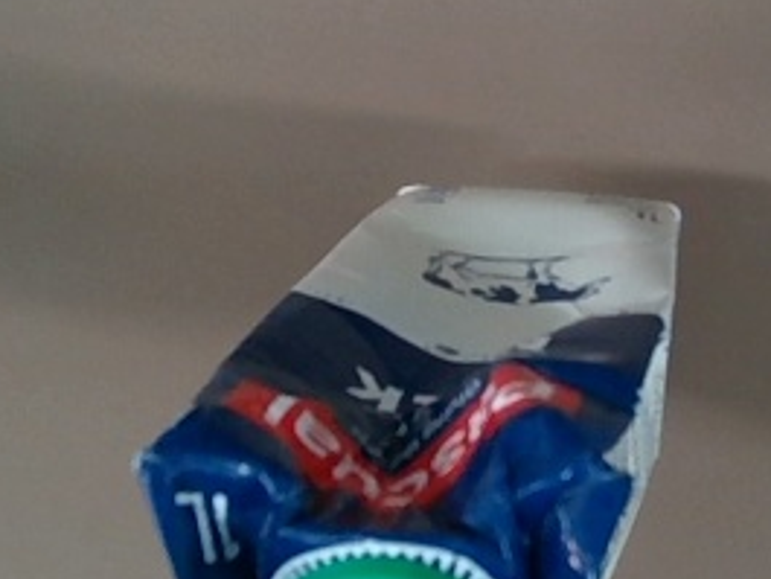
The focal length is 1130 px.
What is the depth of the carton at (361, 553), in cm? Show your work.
True span ≈ 4.9 cm
Endpoints: (160, 536), (610, 574)
Span in the image = √((610 − 160)² + (574 − 536)²) = 452 px
Depth = focal length × true span / span in the image = 1130 × 4.9 / 452 = 12.2 cm
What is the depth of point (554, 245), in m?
0.232
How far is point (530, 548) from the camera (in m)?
0.116
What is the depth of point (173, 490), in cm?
12.1
